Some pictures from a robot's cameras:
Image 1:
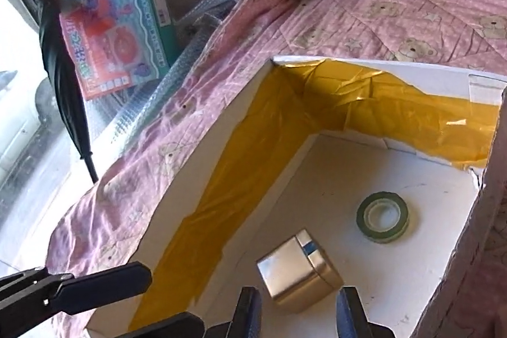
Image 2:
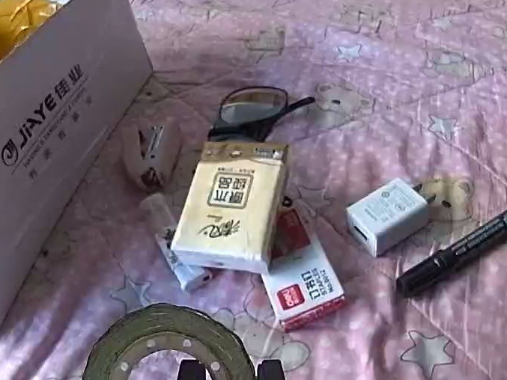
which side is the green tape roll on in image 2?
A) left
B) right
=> A
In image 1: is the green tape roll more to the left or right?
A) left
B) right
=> B
